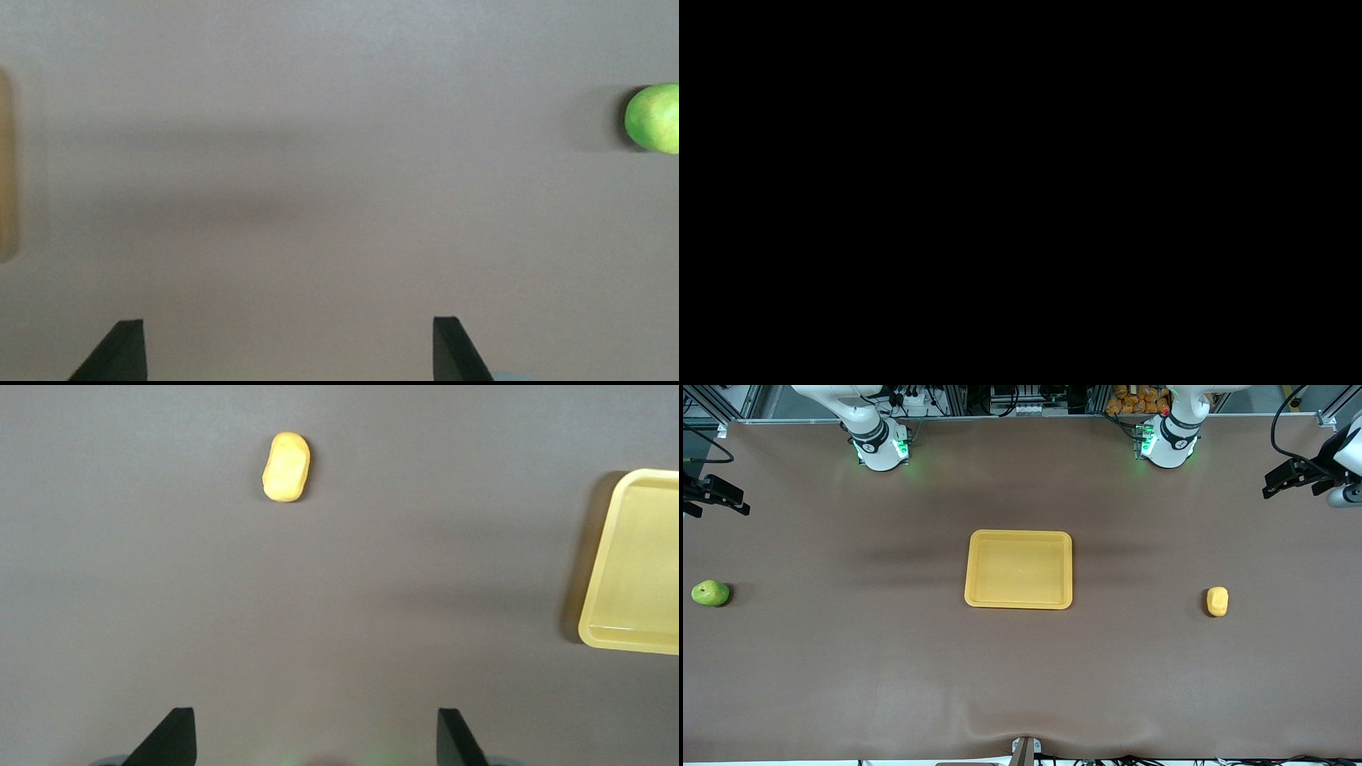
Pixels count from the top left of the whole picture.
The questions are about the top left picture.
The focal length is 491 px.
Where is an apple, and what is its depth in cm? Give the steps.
Pixel: (669, 116)
Opposite edges: (669, 84), (669, 154)
Size in the image = 154 - 84 = 70 px
True size ~ 7.9 cm
Depth = focal length * true size / size in the image = 491 * 7.9 / 70 = 55.4 cm
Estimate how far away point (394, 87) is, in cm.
59.4
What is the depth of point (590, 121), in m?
0.600
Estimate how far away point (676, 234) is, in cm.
62.6
